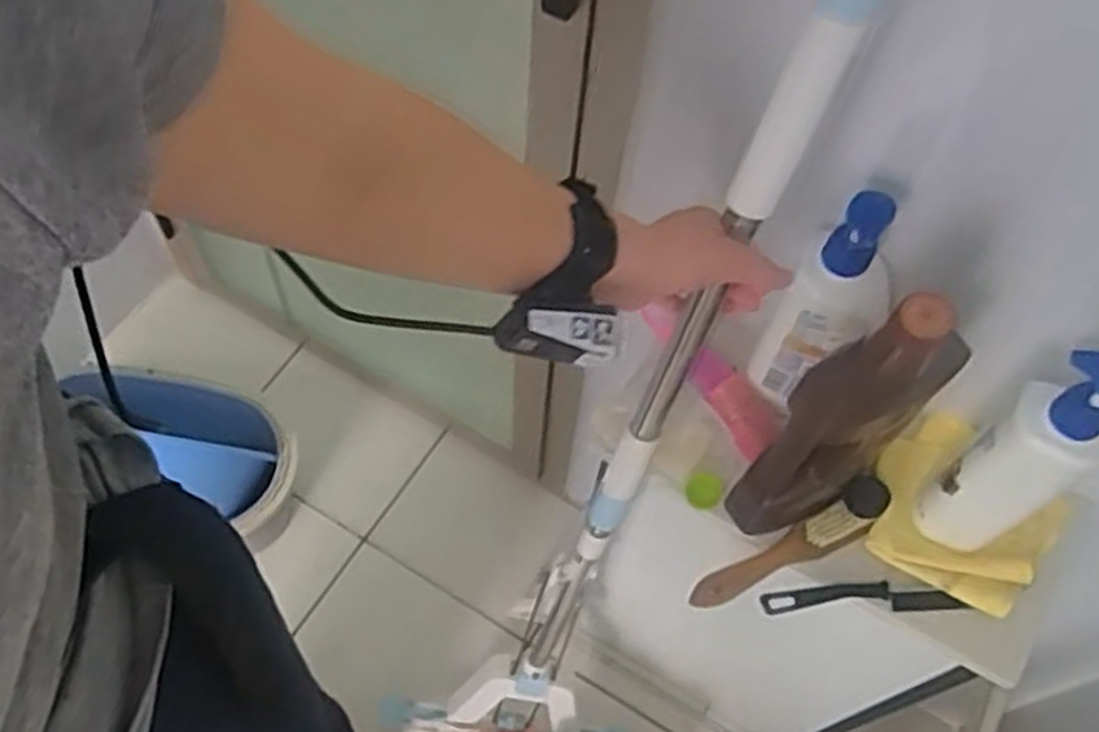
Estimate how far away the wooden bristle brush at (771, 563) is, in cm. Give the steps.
Edge pixels: (691, 606), (867, 519)
Real span parallel to the image plane ≈ 16.6 cm
Span in the image = √((867 - 691)² + (606 - 519)²) = 196 px
Focal length ≈ 910 px
Depth = focal length · real span / span in the image = 910 · 16.6 / 196 = 77.1 cm
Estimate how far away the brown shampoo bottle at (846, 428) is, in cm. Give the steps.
Edge pixels: (947, 301), (736, 527)
Real span parallel to the image plane ≈ 23.0 cm
Span in the image = √((947 - 736)² + (527 - 301)²) = 309 px
Depth = focal length · real span / span in the image = 910 · 23.0 / 309 = 67.7 cm
